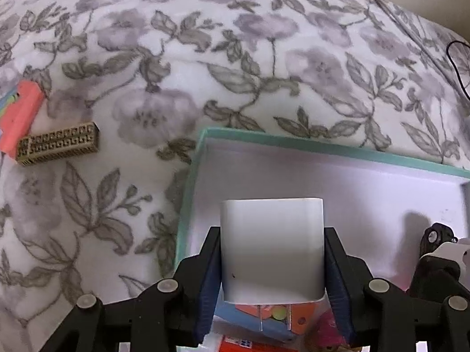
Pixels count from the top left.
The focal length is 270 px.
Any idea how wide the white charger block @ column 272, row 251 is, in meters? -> ~0.040 meters.
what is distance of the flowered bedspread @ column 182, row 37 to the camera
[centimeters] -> ~23.7 centimeters.
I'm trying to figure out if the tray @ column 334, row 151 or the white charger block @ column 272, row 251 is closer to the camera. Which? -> The white charger block.
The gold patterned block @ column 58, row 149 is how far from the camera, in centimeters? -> ~16.5 centimeters.
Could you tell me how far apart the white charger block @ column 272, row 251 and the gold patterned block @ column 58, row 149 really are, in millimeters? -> ~181 millimeters.
